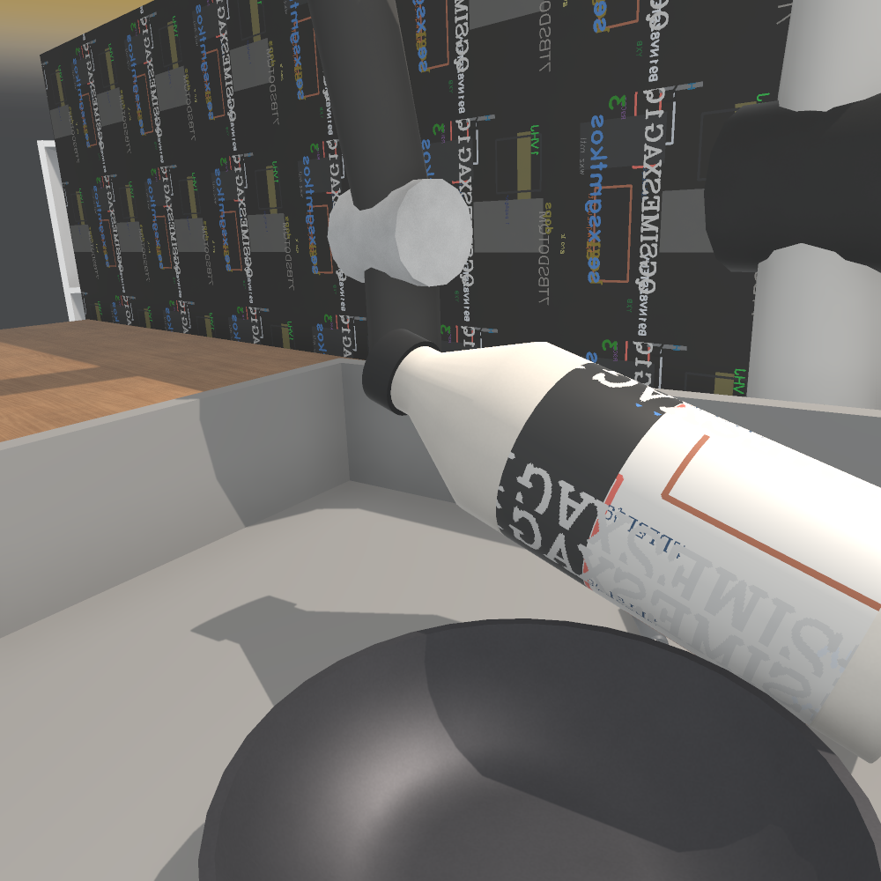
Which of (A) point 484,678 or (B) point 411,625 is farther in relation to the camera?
(B) point 411,625

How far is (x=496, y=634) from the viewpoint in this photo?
0.715 feet

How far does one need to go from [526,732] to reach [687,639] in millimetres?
52

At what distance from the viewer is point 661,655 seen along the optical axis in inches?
7.99

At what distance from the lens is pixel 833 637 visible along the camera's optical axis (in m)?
0.17

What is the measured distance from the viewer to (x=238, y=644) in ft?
0.89

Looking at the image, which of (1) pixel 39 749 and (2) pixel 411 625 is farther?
(2) pixel 411 625

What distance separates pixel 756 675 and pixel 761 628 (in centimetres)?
1.5

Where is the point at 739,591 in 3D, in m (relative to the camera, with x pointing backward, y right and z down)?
(-0.178, 0.073, 0.037)

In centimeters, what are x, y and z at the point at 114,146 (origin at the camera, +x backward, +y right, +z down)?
(-113.4, -50.5, -45.5)

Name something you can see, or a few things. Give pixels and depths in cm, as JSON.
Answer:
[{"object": "bottle", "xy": [662, 515], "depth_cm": 18.9}]

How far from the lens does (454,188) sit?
0.49 meters

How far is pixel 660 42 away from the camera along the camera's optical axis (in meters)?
0.54

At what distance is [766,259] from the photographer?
0.39 metres

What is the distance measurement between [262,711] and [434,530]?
0.487ft

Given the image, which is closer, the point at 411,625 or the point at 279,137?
the point at 411,625

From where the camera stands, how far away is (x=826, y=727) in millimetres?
177

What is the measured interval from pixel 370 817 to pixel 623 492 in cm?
10.4
